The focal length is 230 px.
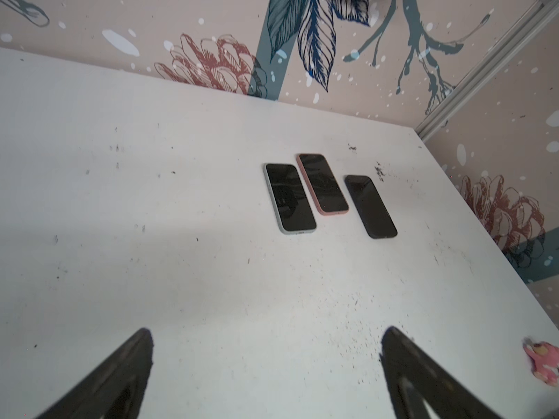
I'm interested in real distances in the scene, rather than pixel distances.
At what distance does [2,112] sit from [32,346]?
1.117ft

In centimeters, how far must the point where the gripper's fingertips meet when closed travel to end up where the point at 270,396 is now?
24.6

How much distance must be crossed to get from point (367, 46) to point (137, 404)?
733 mm

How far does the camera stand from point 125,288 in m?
0.282

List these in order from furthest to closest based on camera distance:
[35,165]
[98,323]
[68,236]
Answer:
[35,165] > [68,236] > [98,323]

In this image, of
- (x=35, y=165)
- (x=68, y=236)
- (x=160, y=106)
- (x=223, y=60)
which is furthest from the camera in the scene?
(x=223, y=60)

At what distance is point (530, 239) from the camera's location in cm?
63.1

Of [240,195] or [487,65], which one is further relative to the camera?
[487,65]

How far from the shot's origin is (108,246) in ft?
0.978

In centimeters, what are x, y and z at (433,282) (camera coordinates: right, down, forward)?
(30.0, 13.4, 48.4)

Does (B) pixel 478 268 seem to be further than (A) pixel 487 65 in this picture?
No

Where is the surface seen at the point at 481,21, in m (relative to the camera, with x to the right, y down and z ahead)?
(0.503, -0.442, 0.612)

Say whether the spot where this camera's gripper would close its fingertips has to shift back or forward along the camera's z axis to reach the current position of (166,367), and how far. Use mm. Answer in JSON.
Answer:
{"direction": "forward", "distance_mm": 165}

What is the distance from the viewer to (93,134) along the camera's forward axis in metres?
0.374

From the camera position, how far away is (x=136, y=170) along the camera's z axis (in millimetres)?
369

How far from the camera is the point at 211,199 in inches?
15.53

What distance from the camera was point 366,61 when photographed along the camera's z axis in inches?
24.67

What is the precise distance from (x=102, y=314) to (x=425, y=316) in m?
0.491

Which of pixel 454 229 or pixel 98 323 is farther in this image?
pixel 454 229

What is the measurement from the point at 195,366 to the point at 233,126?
1.369 feet

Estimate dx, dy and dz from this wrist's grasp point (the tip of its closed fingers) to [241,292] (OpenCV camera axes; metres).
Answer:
(-0.049, 0.060, 0.238)

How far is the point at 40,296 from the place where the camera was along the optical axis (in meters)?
0.247

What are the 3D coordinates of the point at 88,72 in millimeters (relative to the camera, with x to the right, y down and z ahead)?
(-378, -253, 438)

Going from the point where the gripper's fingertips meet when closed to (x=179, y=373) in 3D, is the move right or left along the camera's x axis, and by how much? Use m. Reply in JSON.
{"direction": "left", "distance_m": 0.106}

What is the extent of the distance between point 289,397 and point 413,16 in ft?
2.488

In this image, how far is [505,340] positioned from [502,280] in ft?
0.481

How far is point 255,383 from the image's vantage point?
285 millimetres
